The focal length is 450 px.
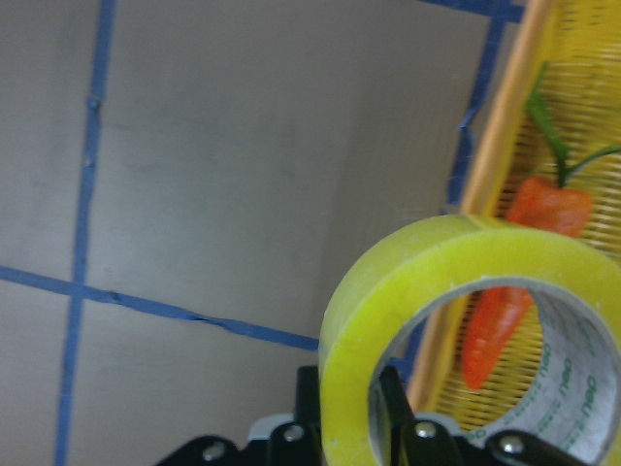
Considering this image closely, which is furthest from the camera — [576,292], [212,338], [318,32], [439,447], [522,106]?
[212,338]

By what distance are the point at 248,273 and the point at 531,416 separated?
189mm

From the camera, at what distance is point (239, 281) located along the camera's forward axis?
0.308 metres

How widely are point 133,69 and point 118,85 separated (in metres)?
0.014

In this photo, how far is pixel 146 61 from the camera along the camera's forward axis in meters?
0.283

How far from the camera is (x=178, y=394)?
327mm

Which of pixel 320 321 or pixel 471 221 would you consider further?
pixel 320 321

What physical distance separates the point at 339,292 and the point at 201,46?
200 millimetres

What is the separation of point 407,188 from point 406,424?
0.631ft

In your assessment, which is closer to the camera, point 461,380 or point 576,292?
point 576,292

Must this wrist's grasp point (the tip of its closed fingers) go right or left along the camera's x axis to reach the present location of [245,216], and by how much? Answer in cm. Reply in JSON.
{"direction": "left", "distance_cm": 5.8}

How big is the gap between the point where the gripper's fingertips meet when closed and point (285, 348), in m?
0.161

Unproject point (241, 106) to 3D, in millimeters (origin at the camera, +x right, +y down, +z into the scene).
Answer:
(-48, -79, 285)

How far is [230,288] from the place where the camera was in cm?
30.9

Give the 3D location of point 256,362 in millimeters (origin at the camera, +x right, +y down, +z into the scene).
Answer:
(-42, 94, 318)

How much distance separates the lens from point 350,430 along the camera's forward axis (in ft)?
0.446

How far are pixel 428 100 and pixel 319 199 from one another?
9.2 cm

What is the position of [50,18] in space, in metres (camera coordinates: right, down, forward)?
(-0.168, -0.133, 0.281)

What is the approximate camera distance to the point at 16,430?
13.43 inches

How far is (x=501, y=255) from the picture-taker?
12.9 centimetres

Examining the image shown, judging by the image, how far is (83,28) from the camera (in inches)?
11.08

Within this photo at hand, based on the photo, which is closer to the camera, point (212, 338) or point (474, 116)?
point (474, 116)

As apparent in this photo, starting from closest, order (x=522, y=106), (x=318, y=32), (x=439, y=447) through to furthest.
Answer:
(x=439, y=447) → (x=522, y=106) → (x=318, y=32)

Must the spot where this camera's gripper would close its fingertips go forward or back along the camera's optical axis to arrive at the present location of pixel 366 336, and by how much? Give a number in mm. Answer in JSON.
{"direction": "back", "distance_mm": 28}

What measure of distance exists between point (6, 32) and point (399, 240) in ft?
0.963

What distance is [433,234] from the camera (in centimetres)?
14.0

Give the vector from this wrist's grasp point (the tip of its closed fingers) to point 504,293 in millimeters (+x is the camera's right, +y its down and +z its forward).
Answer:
(100, -22, 105)
